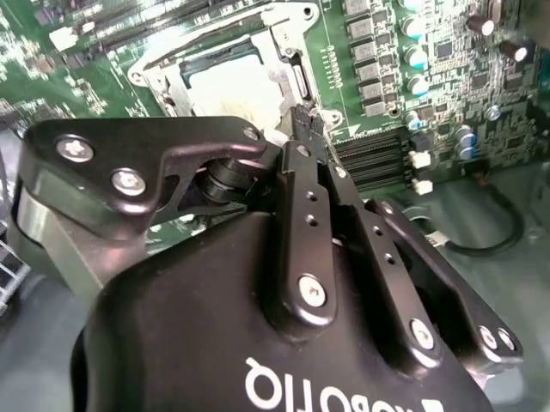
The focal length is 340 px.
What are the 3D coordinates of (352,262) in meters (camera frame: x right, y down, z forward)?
(0.023, 0.016, 0.097)

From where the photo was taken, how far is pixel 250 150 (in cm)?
11.4

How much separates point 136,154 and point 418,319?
0.08 m

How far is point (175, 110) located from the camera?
0.18m

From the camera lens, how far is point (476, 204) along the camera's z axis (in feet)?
0.64

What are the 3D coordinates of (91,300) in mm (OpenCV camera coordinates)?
(-36, 19, 68)

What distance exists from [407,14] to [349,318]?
0.14m

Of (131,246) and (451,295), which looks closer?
(131,246)

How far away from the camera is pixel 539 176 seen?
187mm

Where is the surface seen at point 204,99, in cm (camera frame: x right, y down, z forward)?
(-3.6, -5.5, 17.9)

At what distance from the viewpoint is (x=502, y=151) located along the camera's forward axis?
19.8 centimetres

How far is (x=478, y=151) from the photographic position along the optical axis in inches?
7.83

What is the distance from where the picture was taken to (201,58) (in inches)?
6.63

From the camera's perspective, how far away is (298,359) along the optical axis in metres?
0.06

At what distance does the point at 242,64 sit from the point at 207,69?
0.02m

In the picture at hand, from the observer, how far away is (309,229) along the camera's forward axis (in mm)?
86

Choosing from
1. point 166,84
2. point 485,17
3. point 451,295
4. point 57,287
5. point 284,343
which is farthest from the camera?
point 57,287

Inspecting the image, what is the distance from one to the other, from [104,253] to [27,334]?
0.24m

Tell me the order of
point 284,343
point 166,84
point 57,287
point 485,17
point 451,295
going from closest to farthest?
1. point 284,343
2. point 451,295
3. point 485,17
4. point 166,84
5. point 57,287

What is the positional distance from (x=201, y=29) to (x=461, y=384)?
17.0 centimetres

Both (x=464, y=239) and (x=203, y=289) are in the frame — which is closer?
(x=203, y=289)

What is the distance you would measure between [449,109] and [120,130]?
6.63 inches

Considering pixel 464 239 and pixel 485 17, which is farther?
pixel 464 239
